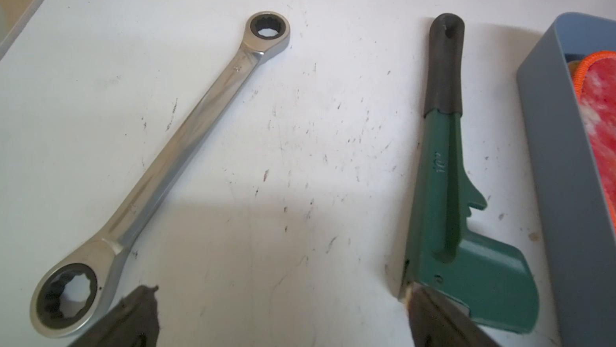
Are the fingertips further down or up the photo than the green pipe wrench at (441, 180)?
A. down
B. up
A

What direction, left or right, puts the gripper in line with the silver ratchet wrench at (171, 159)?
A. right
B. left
B

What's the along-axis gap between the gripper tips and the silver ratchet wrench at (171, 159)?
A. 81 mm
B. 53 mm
A

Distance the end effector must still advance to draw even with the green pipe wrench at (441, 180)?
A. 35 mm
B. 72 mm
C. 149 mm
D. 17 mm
B

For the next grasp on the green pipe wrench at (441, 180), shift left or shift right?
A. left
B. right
B

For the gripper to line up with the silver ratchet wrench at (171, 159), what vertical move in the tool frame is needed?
Up 9 mm

